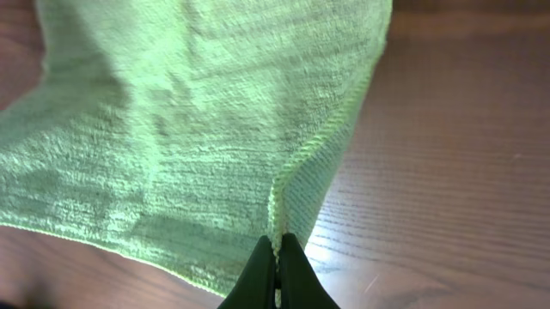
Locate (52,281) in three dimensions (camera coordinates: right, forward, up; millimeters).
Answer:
(-300, 377, -175)

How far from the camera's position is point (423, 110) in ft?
0.60

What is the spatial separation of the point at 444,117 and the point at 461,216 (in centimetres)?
7.3

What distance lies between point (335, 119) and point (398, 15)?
0.256ft

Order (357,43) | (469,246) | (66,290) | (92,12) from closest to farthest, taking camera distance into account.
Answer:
1. (357,43)
2. (469,246)
3. (92,12)
4. (66,290)

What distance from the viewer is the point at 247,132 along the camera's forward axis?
191 mm

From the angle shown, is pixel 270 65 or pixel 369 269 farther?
pixel 369 269

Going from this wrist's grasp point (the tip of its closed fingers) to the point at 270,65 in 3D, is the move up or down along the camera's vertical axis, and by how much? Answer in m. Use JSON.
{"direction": "up", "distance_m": 0.092}

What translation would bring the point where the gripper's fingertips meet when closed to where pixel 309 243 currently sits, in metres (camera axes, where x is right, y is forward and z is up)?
(0.032, 0.145, -0.043)

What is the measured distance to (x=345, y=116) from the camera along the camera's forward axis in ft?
0.55

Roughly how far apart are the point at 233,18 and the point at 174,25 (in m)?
0.05

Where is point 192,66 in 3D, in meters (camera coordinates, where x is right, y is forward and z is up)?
(-0.058, 0.202, 0.063)

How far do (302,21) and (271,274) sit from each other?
0.16m

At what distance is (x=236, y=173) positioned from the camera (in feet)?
0.64

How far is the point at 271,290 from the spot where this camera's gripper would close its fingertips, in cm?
3.2

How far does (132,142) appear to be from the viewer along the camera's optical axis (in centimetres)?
22.2

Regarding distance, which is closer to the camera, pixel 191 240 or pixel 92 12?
pixel 191 240

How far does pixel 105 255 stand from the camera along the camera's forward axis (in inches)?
12.93

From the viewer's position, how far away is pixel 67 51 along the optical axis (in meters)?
0.24

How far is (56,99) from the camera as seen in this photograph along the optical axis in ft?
0.79

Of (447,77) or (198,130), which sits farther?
(198,130)

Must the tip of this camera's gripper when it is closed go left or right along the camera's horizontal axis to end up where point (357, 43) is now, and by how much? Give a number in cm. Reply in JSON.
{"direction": "right", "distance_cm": 5.2}

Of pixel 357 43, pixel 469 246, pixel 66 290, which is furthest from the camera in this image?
pixel 66 290

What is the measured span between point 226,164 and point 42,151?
0.17 meters

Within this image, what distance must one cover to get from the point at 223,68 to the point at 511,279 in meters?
0.25

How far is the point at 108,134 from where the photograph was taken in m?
0.23

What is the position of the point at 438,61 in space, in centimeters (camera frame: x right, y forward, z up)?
(10.5, 17.4, 5.8)
